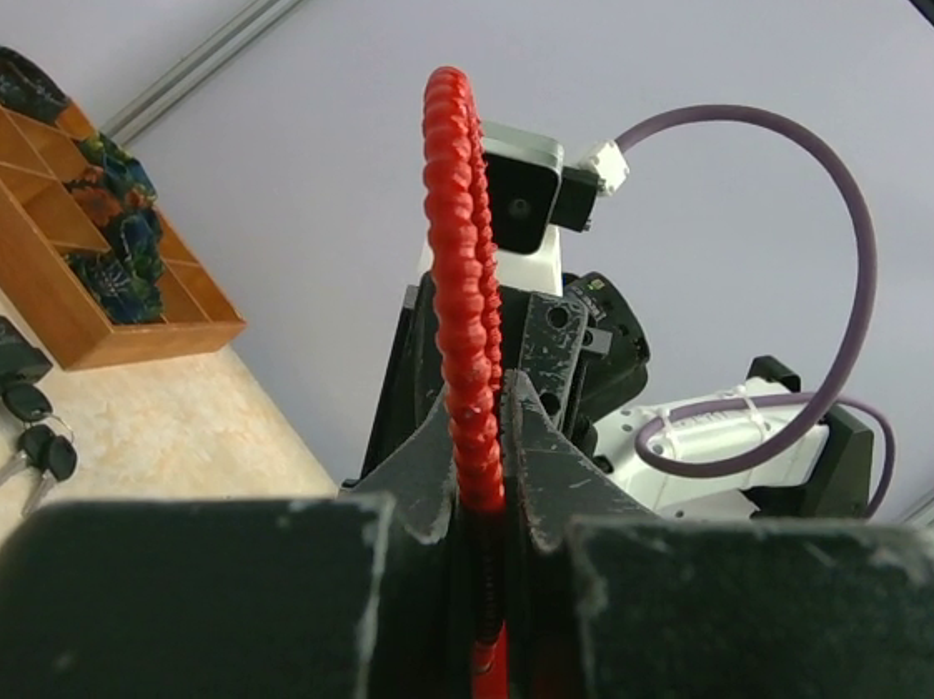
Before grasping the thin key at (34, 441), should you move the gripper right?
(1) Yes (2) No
2
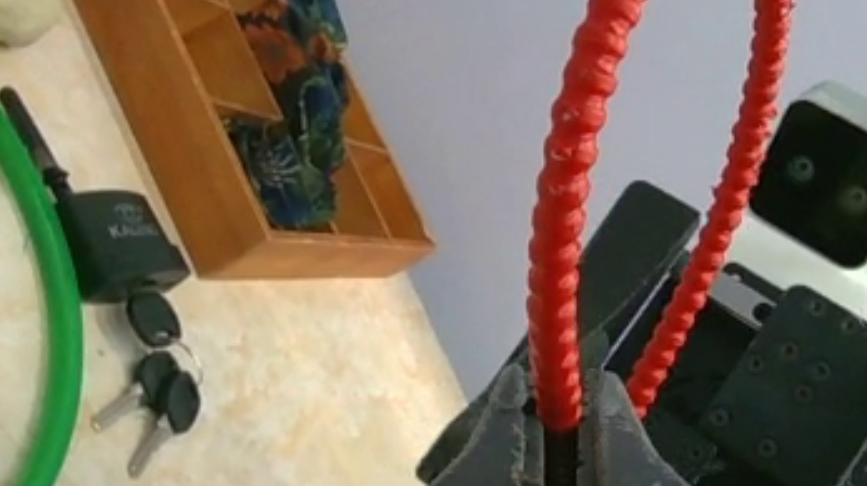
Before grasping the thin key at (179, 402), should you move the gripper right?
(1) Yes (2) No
2
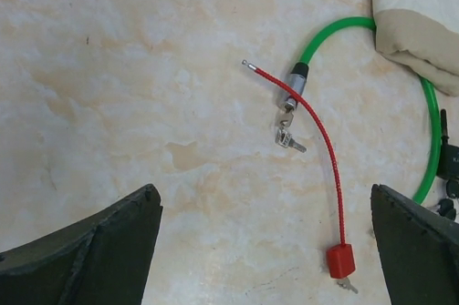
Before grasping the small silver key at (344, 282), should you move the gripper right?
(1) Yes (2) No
1
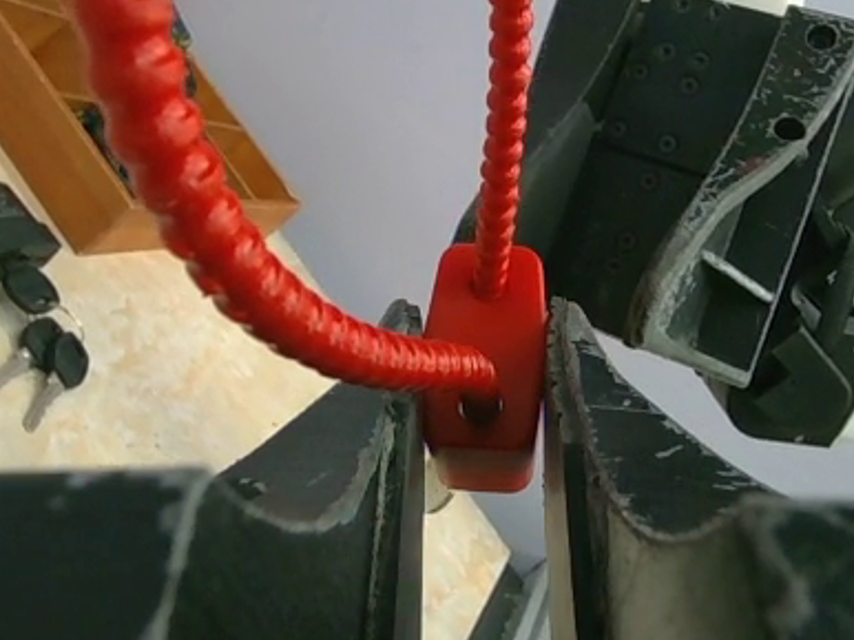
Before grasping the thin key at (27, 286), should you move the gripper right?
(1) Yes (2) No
2
